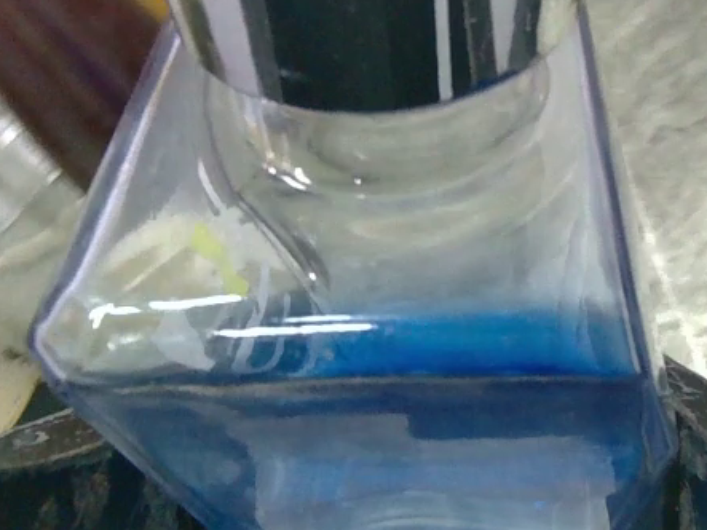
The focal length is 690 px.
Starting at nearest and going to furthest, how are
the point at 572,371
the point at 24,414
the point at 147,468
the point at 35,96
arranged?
1. the point at 572,371
2. the point at 147,468
3. the point at 35,96
4. the point at 24,414

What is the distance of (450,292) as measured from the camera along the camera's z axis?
0.064 m

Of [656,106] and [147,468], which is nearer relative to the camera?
[147,468]

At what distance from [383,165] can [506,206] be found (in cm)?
1.3

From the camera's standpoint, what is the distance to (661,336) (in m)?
0.315

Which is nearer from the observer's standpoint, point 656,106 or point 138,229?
point 138,229

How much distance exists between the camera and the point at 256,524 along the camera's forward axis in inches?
3.29

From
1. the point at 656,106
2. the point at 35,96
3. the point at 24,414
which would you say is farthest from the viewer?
the point at 656,106

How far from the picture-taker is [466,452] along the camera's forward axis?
0.068 m

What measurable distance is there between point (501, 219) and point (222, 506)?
0.149 ft

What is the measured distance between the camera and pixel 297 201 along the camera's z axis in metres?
0.072

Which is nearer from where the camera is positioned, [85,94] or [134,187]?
[134,187]

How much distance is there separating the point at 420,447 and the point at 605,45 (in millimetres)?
397

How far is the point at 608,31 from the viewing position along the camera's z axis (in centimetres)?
40.5

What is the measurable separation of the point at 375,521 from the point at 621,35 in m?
0.399

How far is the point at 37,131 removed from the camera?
0.254 meters

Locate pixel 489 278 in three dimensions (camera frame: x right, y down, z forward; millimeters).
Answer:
(13, 1, 65)

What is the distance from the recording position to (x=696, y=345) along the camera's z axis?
1.008 feet

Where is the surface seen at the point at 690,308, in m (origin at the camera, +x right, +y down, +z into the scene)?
(0.164, 0.022, 0.316)

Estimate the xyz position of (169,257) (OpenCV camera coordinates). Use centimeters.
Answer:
(-1.7, -0.1, 6.8)

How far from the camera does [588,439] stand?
67mm
